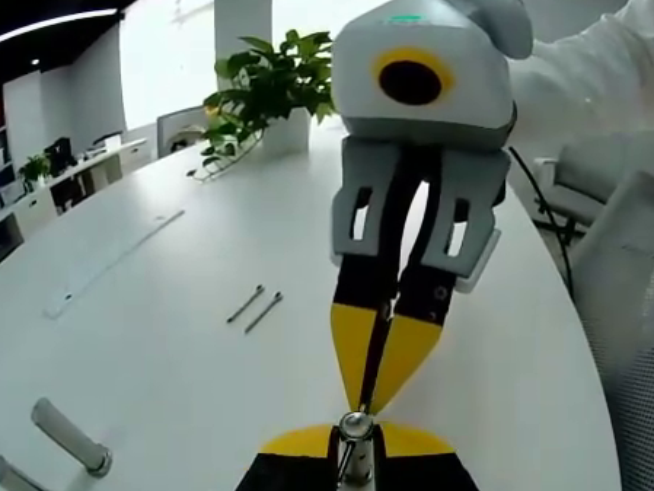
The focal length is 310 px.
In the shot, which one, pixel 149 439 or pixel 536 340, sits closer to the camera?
pixel 149 439

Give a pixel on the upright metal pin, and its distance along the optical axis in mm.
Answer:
(359, 446), 105 mm

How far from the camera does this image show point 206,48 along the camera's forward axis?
98.08 inches

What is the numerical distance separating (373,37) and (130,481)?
26.0 cm

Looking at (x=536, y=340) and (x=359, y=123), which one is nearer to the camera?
(x=359, y=123)

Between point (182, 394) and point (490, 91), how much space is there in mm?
249

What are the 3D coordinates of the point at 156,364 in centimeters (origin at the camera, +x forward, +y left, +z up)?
(21.0, 14.1, -9.1)

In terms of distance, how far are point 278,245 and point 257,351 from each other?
0.166 m

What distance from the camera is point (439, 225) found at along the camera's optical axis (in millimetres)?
125

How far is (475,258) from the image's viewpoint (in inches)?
4.57

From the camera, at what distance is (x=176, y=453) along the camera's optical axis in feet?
0.474

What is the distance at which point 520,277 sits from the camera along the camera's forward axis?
0.283 meters

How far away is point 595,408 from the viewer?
137 mm

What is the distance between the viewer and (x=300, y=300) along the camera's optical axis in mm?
272

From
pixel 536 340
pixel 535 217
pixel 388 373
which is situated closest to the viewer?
pixel 388 373

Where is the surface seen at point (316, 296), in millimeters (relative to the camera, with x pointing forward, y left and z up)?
(277, 9, -46)

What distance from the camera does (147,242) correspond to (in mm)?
412

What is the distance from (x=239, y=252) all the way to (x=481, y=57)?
1.064 ft
